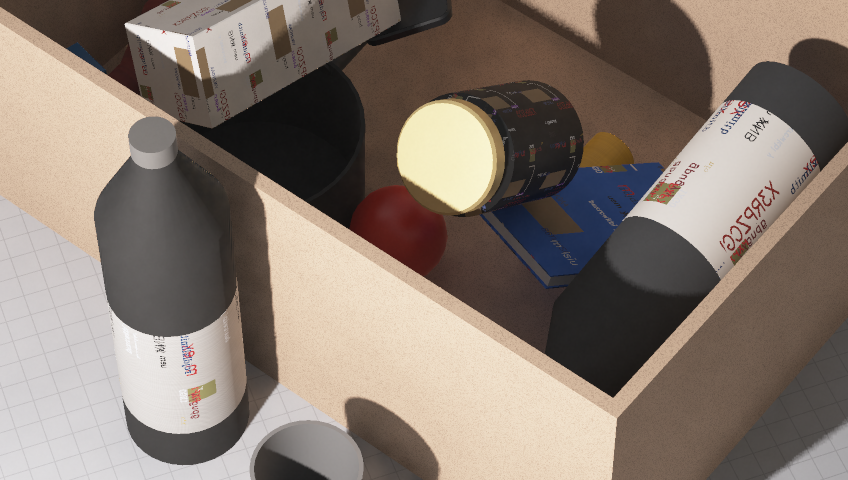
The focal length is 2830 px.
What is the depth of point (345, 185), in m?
2.03
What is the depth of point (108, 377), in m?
2.04
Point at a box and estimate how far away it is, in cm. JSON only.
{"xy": [242, 49], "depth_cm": 197.9}
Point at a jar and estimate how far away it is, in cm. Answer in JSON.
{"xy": [490, 148], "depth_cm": 188.4}
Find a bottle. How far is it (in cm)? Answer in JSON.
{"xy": [173, 300], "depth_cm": 183.4}
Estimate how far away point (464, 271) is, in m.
2.09
